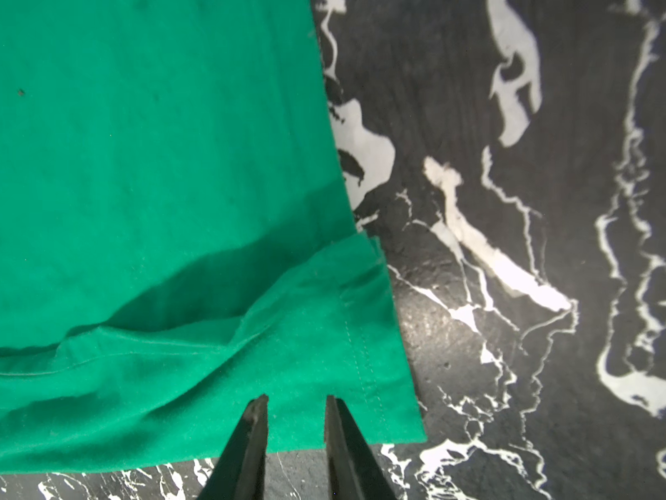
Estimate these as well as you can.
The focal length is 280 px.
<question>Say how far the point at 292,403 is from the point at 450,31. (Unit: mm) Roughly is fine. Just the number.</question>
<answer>154</answer>
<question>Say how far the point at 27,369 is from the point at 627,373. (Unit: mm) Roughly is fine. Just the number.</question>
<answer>303</answer>
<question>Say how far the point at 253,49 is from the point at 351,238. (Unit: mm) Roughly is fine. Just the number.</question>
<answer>74</answer>
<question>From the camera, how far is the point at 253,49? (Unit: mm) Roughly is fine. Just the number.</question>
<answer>100</answer>
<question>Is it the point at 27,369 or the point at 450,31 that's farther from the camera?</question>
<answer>point at 27,369</answer>
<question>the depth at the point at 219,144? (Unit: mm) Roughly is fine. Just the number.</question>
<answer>110</answer>
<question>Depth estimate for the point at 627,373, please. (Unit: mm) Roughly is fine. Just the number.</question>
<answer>123</answer>
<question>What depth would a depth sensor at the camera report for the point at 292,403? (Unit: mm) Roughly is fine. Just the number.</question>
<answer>138</answer>
